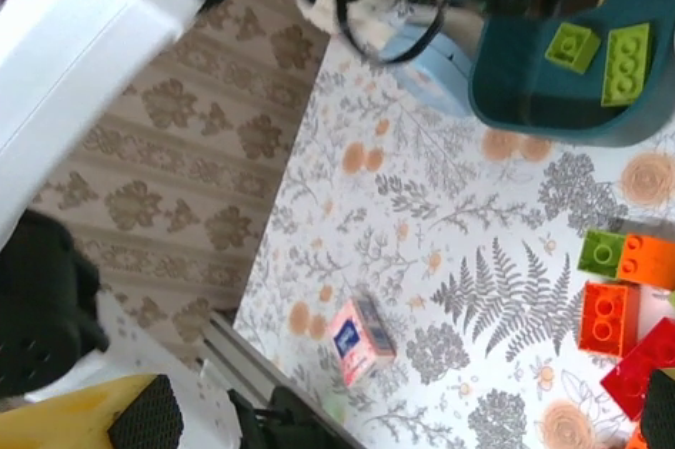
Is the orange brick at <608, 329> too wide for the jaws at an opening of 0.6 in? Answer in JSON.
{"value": true}

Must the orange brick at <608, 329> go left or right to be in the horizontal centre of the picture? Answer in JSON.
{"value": "left"}

